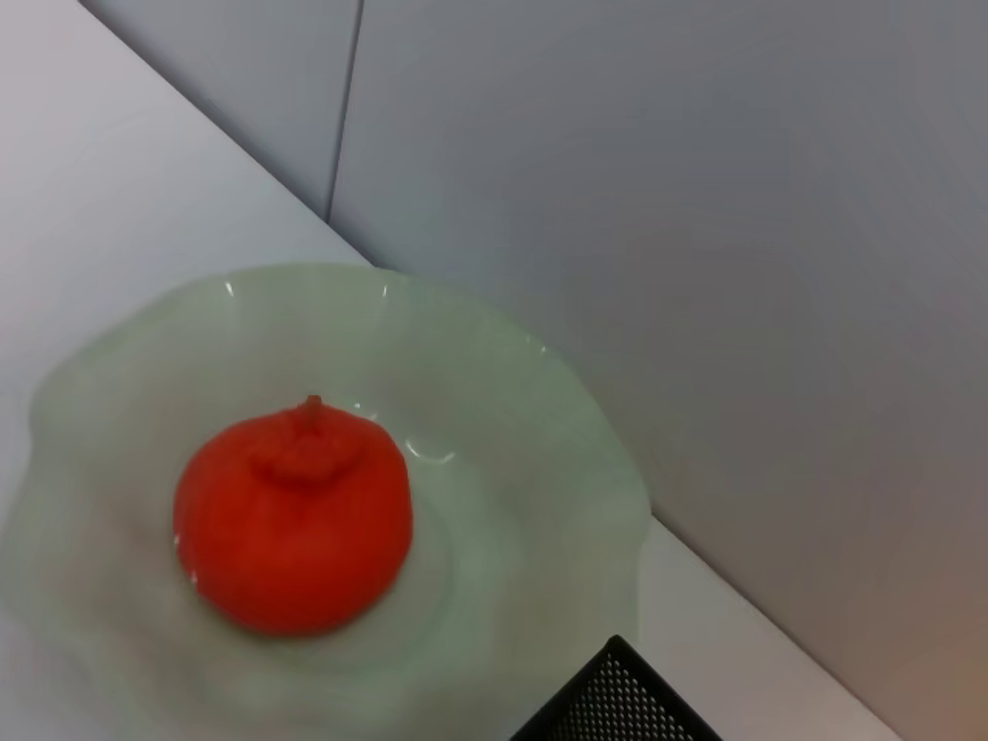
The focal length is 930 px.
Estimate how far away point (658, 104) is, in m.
0.329
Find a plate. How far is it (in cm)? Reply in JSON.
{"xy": [554, 463], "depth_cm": 38.2}
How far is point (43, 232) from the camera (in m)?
0.441
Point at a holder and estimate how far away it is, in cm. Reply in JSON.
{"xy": [616, 703], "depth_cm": 24.5}
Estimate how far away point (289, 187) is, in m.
0.513
